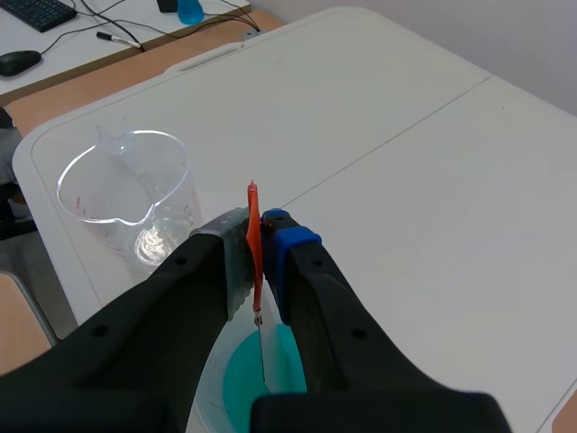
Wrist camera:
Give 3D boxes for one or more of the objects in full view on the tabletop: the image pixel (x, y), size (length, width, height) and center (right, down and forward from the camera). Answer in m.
1. clear plastic measuring cup: [134, 191], [0.096, 0.092, 0.094], [-0.117, -0.008, 0.290] m

